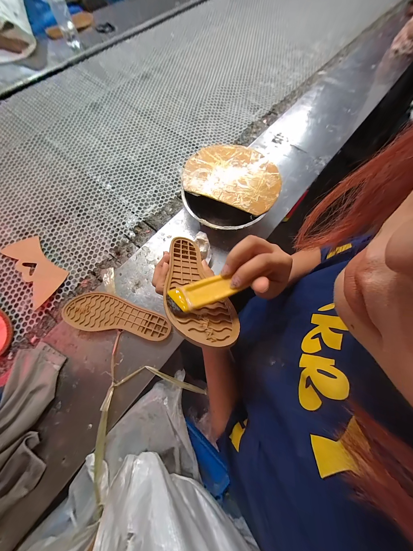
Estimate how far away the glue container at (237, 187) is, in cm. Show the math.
Edge pixels: (181, 187), (281, 187)
Physical size ≈ 26.2 cm
Size in the image = 281 − 181 = 100 px
Focal length ≈ 180 px
Depth = focal length × physical size ÷ size in the image = 180 × 26.2 ÷ 100 = 47.2 cm
